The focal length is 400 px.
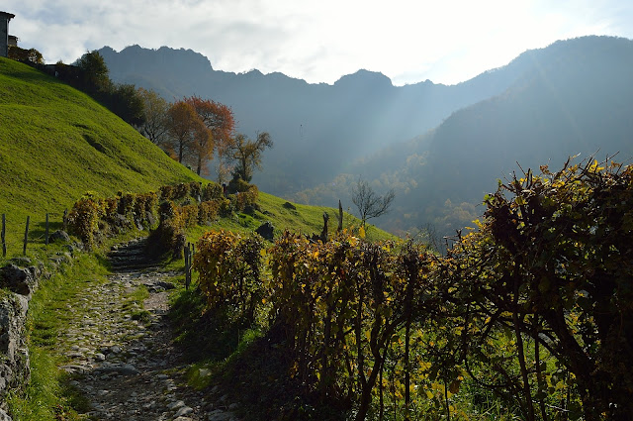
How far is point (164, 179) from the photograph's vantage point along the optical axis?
40.4 meters

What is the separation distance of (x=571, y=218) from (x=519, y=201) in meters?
0.34

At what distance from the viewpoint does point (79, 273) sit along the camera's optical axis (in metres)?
16.2

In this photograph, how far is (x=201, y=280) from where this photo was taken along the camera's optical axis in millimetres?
10938

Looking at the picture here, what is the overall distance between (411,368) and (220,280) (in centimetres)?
654

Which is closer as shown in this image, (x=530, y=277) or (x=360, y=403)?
(x=530, y=277)

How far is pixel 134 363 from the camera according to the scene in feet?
28.5

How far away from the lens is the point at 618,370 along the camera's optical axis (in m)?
2.36

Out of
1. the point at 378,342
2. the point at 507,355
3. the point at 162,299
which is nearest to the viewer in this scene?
the point at 378,342

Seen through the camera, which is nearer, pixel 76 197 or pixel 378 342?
pixel 378 342

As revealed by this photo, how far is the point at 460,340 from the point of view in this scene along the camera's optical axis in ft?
10.9

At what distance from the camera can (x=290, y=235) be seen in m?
7.04

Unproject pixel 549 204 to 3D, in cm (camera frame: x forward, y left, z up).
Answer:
(262, -153, 4)

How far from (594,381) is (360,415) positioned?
9.14 ft

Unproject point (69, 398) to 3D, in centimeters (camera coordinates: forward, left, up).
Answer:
(656, 406, -309)

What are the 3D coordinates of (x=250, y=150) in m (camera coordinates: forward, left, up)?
(62.66, 10.32, 9.47)

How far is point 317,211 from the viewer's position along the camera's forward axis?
57.4 metres

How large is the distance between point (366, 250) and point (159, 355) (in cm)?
693

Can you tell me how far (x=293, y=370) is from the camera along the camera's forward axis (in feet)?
20.0

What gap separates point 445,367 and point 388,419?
2.04m

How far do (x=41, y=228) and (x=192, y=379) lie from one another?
642 inches

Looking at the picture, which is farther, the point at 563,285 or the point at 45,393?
the point at 45,393

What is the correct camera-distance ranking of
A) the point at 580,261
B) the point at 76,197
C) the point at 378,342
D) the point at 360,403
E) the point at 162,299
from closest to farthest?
the point at 580,261 → the point at 378,342 → the point at 360,403 → the point at 162,299 → the point at 76,197
